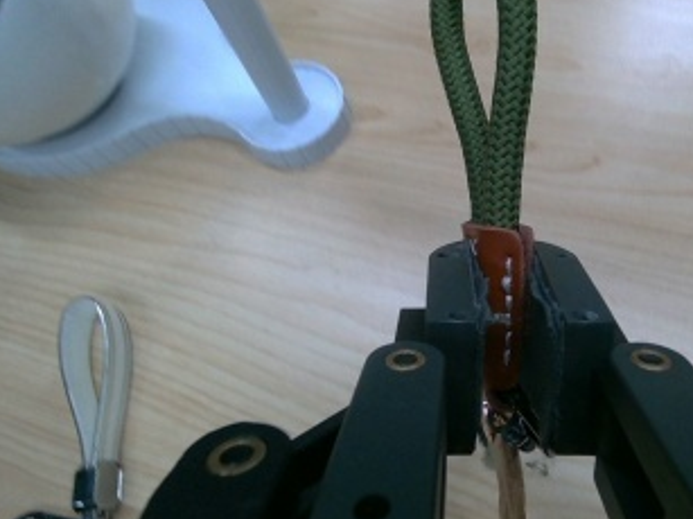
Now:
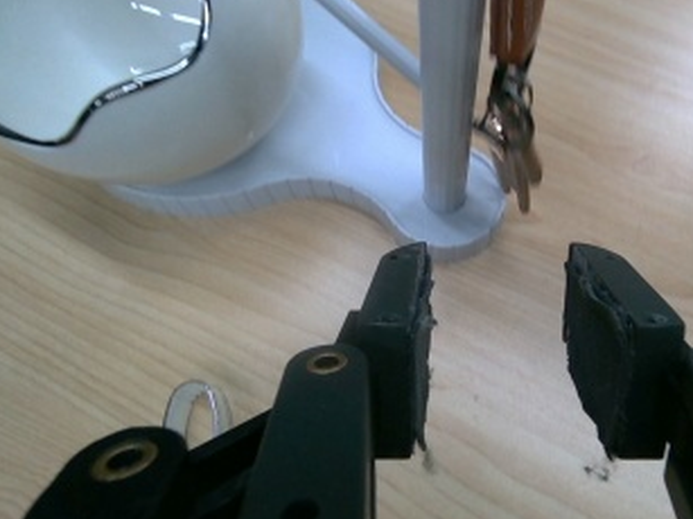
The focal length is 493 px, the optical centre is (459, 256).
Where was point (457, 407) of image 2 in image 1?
[320, 281]
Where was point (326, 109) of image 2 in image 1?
[177, 56]
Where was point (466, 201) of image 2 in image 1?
[309, 108]
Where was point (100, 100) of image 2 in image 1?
out of view
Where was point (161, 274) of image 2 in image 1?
[55, 226]
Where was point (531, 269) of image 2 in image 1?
[379, 157]
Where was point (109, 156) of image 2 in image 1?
out of view
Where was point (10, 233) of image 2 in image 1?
out of view
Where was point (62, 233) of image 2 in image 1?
out of view
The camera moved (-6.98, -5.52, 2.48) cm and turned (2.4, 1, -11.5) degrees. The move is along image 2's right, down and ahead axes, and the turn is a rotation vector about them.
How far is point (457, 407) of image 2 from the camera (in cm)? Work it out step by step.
In image 1: (320, 281)
Lens distortion: small
Without the rotation = (320, 281) rotated by (-2.4, -1, 11.5) degrees = (306, 272)
Shift in x = 306 - 457 = -151 px
Pixels from centre = 306 - 459 = -153 px
Depth = (focal length × move right - pixels from centre × move ahead) / shift = (493 × (-6.98) - (-153) × 2.48) / (-151) = (-3441.14 - (-379.44)) / (-151) = -3061.7 / (-151) = 20.3 cm
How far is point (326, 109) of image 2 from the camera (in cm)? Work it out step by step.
In image 1: (177, 56)
Lens distortion: small
Without the rotation = (177, 56) rotated by (-2.4, -1, 11.5) degrees = (214, 26)
Shift in x = 214 - 326 = -112 px
Pixels from centre = 214 - 459 = -245 px
Depth = (focal length × move right - pixels from centre × move ahead) / shift = (493 × (-6.98) - (-245) × 2.48) / (-112) = (-3441.14 - (-607.6)) / (-112) = -2833.54 / (-112) = 25.3 cm
